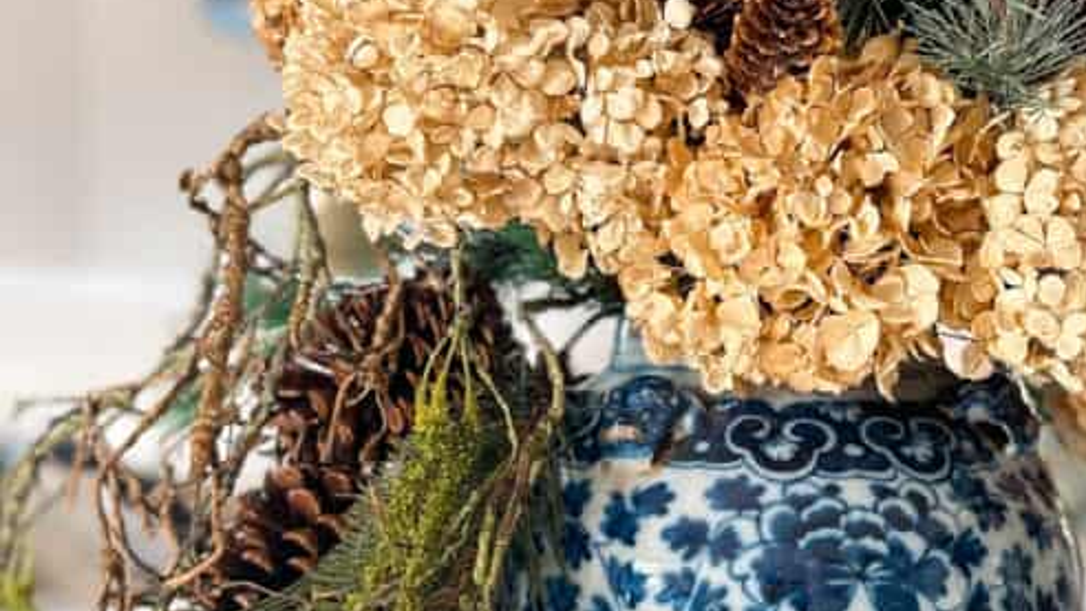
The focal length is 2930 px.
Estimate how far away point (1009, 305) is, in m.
0.969
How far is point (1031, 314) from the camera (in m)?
0.967
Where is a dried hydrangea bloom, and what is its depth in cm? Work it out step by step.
Pixel: (491, 69)
Edge pixels: (283, 62), (718, 78)
Span in pixels = sqrt((718 - 283)^2 + (78 - 62)^2) = 435 px
Physical span: about 14.6 cm
Distance from the camera = focal length * physical span / span in pixels = 2930 * 14.6 / 435 = 98.3 cm
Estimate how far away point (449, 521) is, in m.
0.995
